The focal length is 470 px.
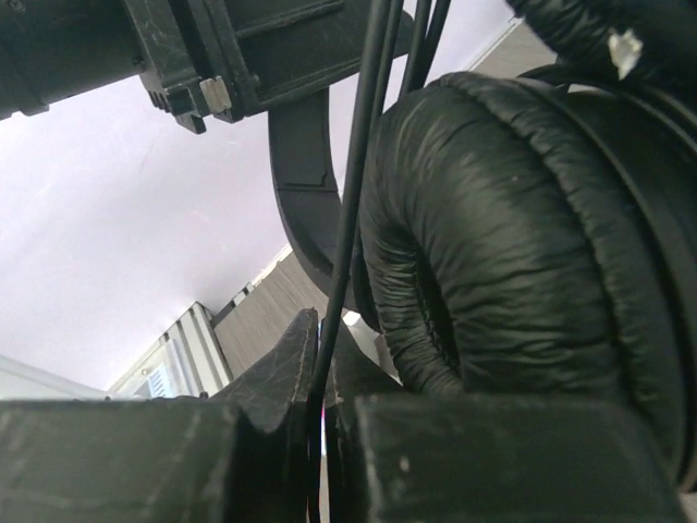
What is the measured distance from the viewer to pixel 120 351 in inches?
29.70

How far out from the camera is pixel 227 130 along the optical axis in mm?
661

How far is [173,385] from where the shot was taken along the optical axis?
2.224ft

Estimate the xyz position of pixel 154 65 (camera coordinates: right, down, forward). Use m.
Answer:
(-0.052, -0.052, 0.122)

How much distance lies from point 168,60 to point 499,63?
0.655 m

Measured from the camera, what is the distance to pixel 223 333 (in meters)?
0.689

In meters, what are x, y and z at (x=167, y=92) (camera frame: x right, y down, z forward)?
(-0.049, -0.046, 0.125)

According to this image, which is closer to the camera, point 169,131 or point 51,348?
point 169,131

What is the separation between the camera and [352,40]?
168 mm

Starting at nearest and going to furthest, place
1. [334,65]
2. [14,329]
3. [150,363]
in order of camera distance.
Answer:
1. [334,65]
2. [14,329]
3. [150,363]

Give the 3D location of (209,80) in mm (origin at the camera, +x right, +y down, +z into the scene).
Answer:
(-39, -50, 130)

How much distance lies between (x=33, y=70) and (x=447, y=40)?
0.744 meters

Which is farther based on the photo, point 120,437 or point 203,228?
point 203,228

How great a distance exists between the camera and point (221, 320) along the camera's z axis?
28.43 inches

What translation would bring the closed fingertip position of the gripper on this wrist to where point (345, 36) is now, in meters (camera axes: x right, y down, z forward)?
(0.009, -0.099, 0.018)

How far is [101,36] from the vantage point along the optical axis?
13.2 centimetres

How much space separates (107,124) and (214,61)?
0.536 metres

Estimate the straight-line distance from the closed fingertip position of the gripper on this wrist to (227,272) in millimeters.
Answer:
657

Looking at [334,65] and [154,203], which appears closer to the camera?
[334,65]

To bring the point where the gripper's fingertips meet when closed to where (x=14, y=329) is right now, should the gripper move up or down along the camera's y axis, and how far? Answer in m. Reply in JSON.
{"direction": "down", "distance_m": 0.079}

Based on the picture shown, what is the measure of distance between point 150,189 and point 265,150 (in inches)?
6.85

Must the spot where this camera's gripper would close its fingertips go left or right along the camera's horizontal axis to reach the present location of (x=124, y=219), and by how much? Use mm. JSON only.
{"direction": "left", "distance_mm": 308}

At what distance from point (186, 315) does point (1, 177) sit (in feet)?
1.066

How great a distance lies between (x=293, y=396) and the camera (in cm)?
8.4

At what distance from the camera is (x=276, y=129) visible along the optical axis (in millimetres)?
168

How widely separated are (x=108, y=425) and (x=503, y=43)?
78.6 centimetres

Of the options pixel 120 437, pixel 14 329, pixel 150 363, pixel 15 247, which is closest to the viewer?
pixel 120 437
